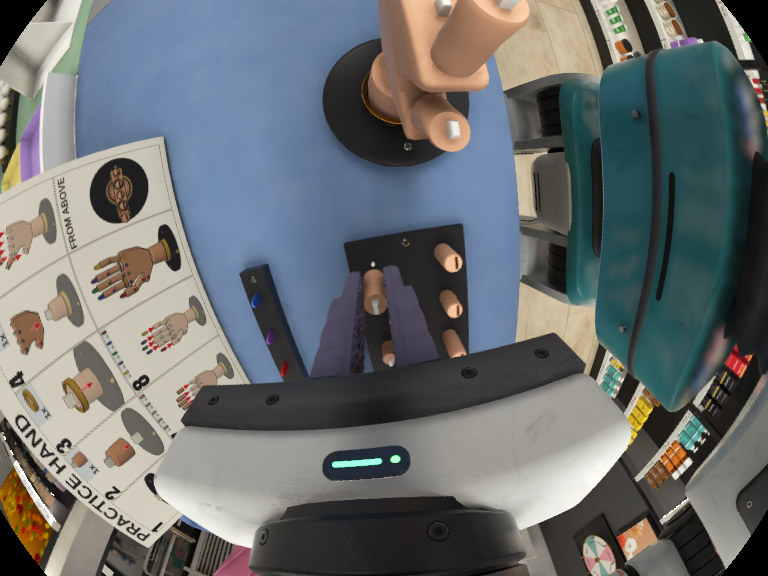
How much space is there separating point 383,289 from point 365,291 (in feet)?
0.041

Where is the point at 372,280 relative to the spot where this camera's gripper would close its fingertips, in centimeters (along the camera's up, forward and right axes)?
(0.2, -1.5, -0.1)

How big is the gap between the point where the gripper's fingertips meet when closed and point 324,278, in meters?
0.086

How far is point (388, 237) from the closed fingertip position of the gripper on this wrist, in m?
0.064

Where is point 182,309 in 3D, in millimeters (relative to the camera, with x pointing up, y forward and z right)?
(-24, 241, -227)

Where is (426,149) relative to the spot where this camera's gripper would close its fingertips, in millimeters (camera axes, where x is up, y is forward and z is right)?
(119, 5, 45)

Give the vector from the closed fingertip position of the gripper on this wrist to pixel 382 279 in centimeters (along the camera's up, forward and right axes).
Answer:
(0.3, -0.8, 0.6)

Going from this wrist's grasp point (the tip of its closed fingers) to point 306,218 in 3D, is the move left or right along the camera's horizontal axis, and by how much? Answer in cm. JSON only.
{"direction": "left", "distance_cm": 6.9}

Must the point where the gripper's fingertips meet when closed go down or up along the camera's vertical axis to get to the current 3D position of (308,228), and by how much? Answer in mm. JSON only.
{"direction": "up", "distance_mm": 55}

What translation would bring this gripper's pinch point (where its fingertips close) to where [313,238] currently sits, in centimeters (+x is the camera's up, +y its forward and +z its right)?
(4.6, 5.0, -6.3)

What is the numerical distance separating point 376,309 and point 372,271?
0.049 meters

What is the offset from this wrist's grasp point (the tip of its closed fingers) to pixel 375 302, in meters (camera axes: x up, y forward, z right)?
(-0.013, -0.038, 0.002)

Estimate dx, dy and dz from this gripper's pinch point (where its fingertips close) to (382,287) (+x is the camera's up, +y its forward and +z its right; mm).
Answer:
(-3, -23, 6)

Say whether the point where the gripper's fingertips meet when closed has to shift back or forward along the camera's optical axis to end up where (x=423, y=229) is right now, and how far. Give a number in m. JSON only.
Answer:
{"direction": "forward", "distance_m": 0.045}

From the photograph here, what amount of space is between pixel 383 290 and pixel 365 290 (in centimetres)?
1.3

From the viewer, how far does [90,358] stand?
13.9 cm

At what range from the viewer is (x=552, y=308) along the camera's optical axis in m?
1.294

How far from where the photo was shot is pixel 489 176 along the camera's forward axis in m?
0.240

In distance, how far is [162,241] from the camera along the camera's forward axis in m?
0.216

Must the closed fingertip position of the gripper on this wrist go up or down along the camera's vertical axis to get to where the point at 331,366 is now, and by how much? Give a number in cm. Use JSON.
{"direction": "down", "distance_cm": 3.4}
